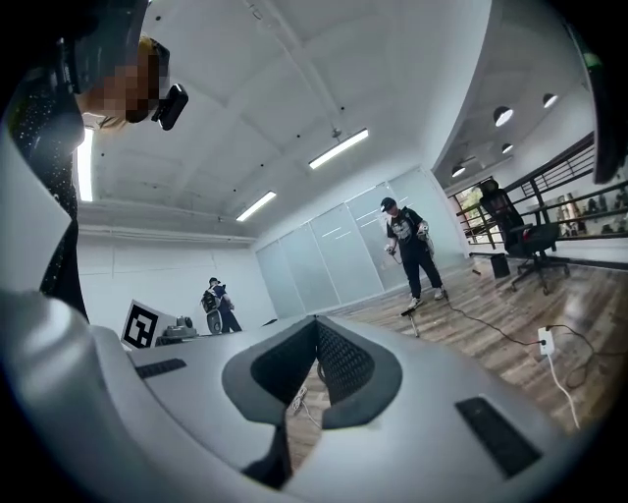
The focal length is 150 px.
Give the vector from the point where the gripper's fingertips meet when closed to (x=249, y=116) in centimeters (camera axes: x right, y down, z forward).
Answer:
(-118.9, -242.8, 191.2)

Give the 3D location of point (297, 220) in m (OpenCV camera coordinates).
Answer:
(-0.532, -0.803, 4.267)

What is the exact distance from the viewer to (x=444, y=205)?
2.769m

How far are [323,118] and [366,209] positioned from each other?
2308mm

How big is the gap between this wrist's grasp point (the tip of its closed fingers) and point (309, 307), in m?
4.345

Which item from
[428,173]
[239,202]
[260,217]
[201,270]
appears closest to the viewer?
[428,173]

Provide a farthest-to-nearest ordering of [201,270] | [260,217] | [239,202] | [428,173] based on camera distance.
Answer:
[260,217] → [239,202] → [201,270] → [428,173]

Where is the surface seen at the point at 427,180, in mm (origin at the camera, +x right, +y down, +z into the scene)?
(2681, -1632, 2898)

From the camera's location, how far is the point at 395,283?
10.542 feet

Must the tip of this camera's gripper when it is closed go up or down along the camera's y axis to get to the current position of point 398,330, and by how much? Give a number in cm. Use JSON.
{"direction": "down", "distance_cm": 97.8}

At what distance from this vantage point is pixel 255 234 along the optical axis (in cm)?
495.5

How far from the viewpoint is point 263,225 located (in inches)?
188.33

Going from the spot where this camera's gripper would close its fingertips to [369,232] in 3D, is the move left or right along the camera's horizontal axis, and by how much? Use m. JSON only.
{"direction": "right", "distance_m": 1.300}

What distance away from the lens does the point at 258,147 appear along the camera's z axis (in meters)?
2.756

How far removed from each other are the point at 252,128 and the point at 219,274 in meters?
3.748

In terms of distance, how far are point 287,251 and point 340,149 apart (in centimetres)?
305.5

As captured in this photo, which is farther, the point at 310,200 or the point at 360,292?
the point at 310,200

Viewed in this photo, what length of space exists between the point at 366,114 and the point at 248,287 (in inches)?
221.28

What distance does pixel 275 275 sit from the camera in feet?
15.188

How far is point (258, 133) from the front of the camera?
241.7cm

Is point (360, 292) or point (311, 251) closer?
point (360, 292)

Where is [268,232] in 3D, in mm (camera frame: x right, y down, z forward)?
(-1565, -515, 4724)

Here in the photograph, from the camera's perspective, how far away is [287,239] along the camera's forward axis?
441.0 cm

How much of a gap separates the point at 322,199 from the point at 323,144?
1.414 meters

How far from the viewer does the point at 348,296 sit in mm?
3657

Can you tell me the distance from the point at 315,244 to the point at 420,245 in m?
2.612

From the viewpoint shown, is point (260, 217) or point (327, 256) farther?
point (260, 217)
